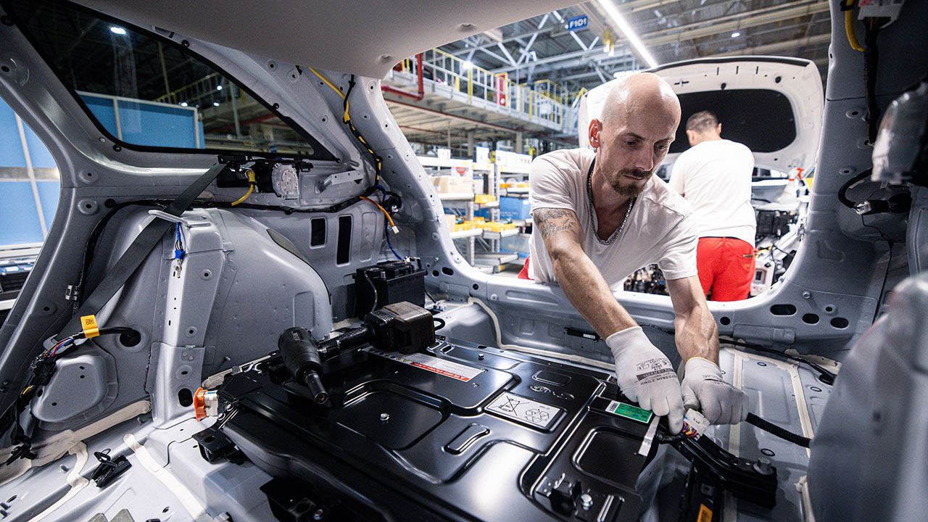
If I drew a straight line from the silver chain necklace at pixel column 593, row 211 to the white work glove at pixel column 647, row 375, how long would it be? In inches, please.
about 22.0 inches
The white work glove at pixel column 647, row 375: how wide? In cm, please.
about 10.2 centimeters
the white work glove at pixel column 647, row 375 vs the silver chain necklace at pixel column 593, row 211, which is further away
the silver chain necklace
